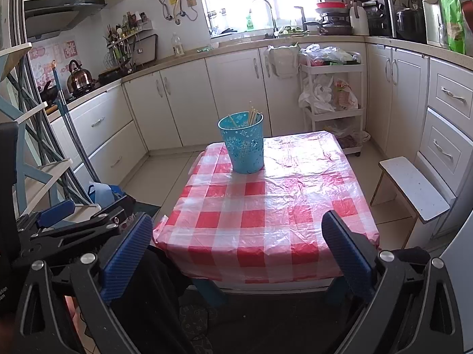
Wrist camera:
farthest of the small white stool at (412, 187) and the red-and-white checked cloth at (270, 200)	small white stool
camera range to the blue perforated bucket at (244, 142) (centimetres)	57.7
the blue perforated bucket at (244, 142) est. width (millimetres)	114
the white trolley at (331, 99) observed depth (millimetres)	1167
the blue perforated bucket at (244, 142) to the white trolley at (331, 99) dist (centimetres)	87.2
